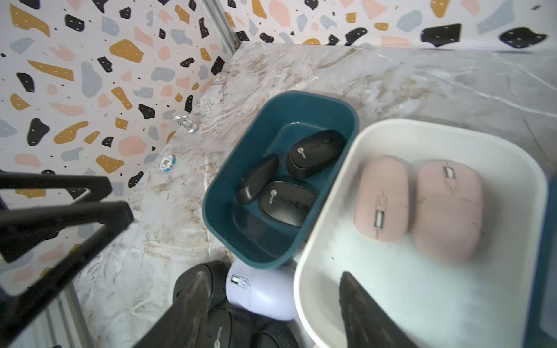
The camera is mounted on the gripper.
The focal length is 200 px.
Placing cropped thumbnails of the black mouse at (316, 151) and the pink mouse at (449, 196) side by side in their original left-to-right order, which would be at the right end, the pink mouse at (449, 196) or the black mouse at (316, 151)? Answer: the pink mouse
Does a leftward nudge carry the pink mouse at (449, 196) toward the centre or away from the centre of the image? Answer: toward the centre
